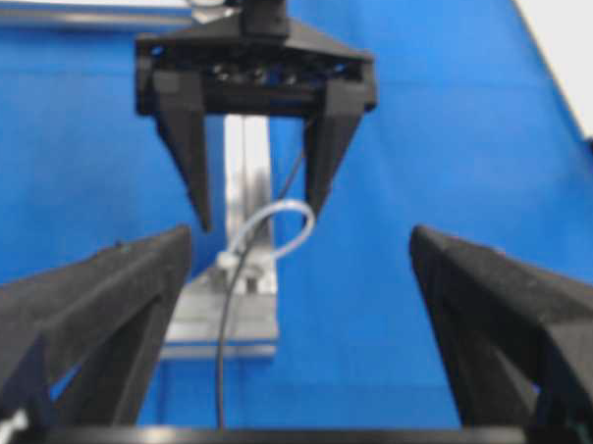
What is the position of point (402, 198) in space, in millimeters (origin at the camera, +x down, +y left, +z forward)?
(-18, -79, 468)

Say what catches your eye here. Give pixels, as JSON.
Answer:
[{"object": "wire", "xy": [220, 356]}]

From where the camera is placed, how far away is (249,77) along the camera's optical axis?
1.104 feet

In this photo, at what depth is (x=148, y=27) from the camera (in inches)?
21.14

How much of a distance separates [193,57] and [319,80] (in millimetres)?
71

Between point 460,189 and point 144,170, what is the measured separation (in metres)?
0.24

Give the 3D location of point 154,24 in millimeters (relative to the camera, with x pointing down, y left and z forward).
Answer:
(-170, 122, 536)

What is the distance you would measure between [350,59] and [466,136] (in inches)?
8.30

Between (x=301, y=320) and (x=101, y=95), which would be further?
(x=101, y=95)

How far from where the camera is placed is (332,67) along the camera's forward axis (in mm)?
346

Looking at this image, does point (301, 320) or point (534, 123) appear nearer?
point (301, 320)

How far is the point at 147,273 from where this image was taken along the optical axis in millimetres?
120

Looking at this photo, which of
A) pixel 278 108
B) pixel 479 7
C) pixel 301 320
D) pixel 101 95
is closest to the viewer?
pixel 278 108

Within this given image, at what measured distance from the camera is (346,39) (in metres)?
0.59

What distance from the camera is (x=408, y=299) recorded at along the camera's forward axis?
410 mm

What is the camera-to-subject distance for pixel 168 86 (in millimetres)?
307

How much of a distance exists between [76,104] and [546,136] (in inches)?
15.24

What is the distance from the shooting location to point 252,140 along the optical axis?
1.451 ft
